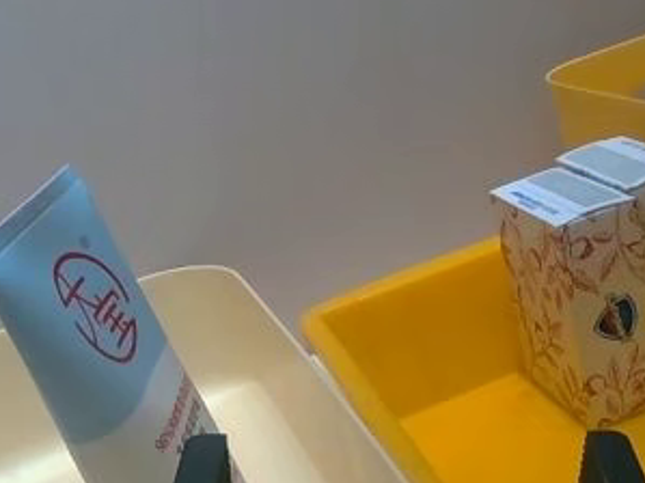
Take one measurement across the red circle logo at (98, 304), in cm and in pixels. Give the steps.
True size ≈ 3.8 cm
Edge pixels: (69, 252), (130, 359)
Size in pixels = √((130 - 69)² + (359 - 252)²) = 123 px
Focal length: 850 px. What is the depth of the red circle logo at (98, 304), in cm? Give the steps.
Distance from the camera = focal length × true size / size in pixels = 850 × 3.8 / 123 = 26.3 cm
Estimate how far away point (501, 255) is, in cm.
40.4
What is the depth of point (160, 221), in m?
0.464
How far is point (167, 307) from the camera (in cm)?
46.8
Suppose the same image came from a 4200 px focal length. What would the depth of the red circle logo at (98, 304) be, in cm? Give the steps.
Distance from the camera = focal length × true size / size in pixels = 4200 × 3.8 / 123 = 129.8 cm
